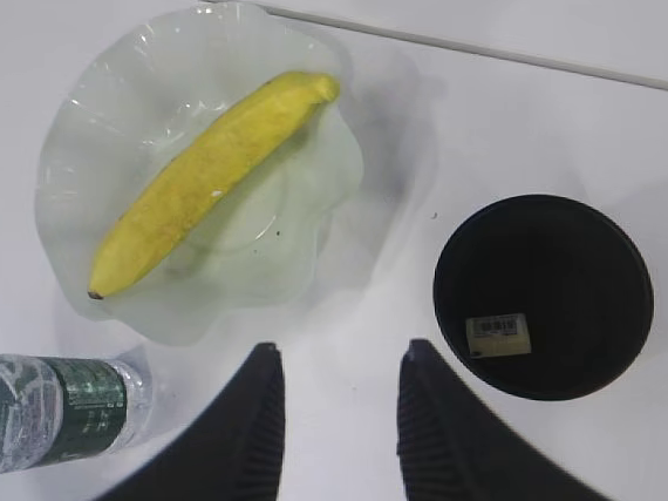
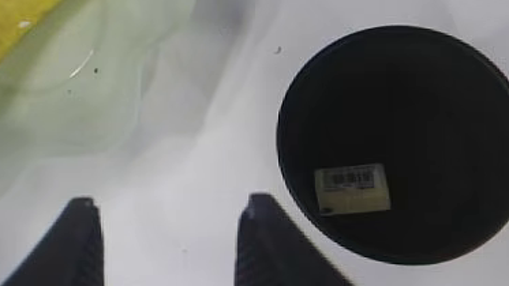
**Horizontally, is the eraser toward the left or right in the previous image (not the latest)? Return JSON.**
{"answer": "right"}

